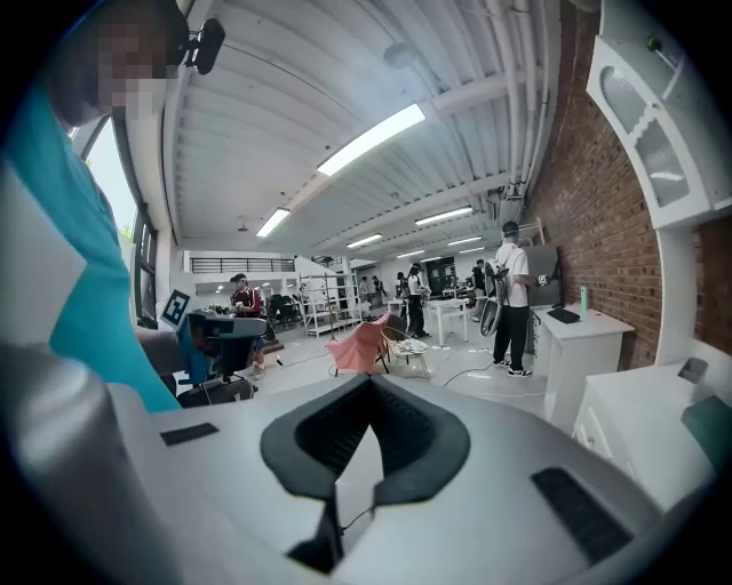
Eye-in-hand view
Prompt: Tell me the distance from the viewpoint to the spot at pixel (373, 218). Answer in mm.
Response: The spot at pixel (373, 218) sits about 4139 mm away.

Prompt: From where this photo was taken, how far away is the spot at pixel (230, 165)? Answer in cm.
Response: About 158.3 cm from the camera.

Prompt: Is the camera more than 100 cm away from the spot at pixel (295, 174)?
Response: yes

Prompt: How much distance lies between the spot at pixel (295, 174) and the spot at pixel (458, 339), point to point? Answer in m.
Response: approx 4.043 m

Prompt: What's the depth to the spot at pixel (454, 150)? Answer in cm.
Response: Maybe 188.7 cm.

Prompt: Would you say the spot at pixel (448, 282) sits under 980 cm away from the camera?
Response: yes

